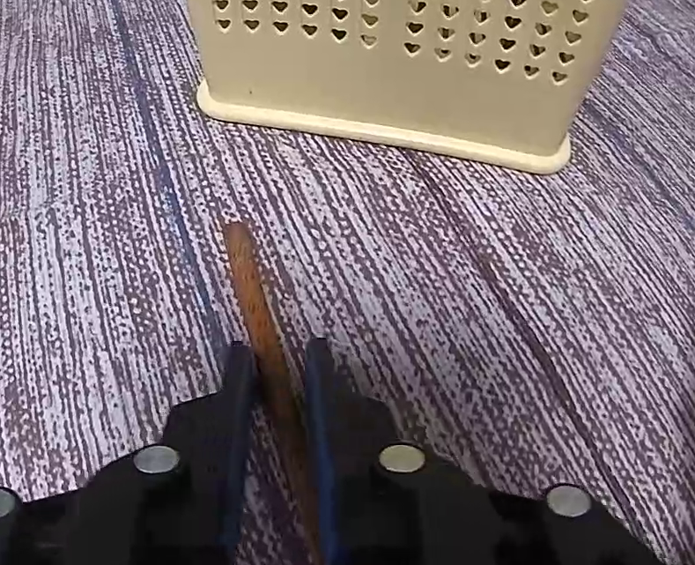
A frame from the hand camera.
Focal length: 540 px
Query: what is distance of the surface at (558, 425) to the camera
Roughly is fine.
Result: 0.13 metres
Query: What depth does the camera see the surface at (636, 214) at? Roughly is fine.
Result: 0.17 metres
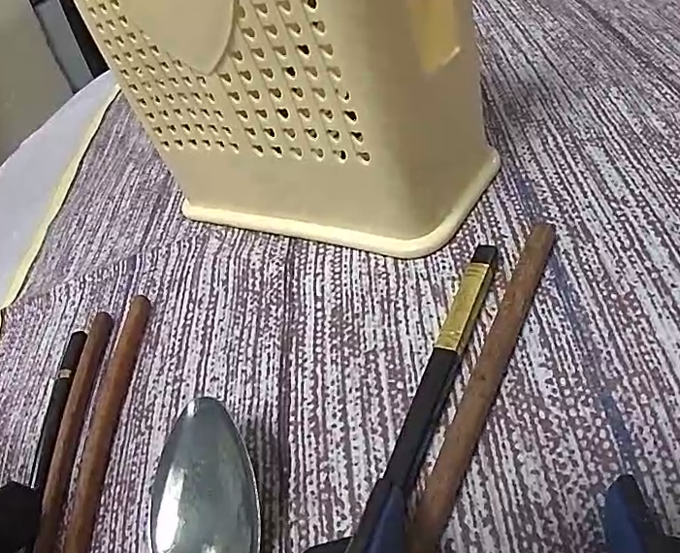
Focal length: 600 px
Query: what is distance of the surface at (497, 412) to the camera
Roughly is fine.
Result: 0.14 metres
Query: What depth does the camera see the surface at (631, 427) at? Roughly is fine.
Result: 0.12 metres
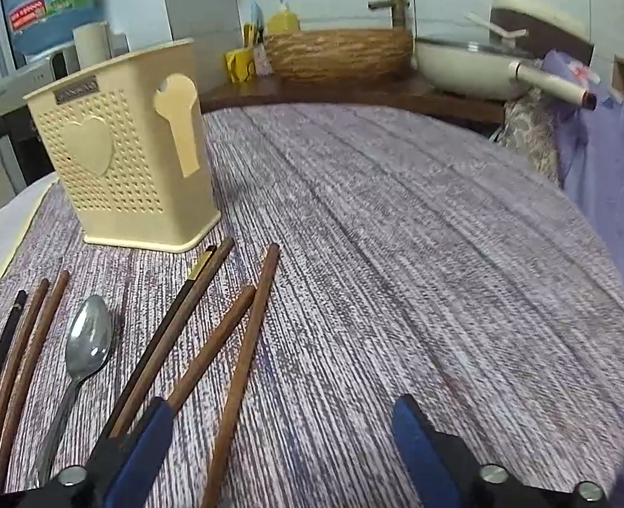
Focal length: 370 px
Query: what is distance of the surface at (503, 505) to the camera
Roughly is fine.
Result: 0.06 metres
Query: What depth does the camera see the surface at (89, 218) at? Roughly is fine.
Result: 0.29 metres
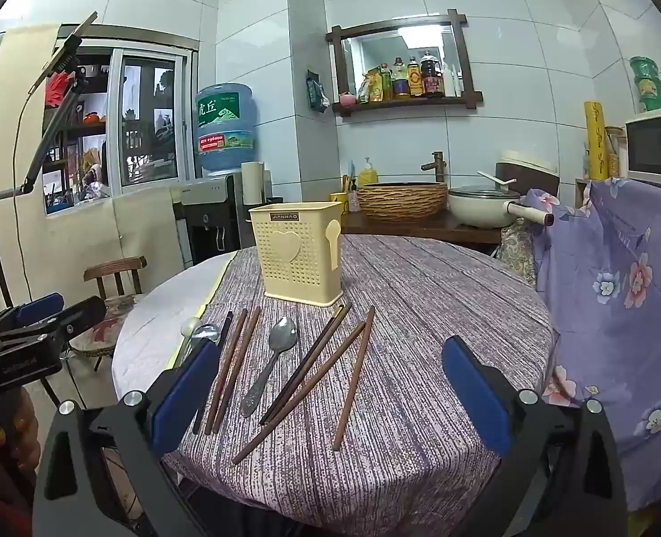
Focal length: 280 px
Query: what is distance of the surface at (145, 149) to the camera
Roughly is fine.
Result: 0.97 metres
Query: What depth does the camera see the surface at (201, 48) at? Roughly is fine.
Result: 1.00 metres
